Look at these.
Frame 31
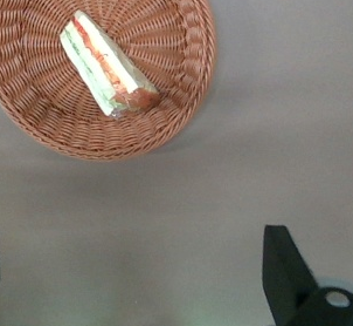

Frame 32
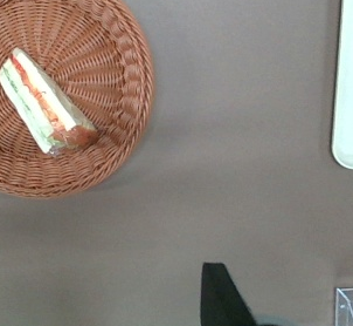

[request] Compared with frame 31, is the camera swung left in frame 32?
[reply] No.
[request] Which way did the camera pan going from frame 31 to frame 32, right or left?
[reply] Right.
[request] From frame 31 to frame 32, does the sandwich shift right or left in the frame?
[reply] Left.
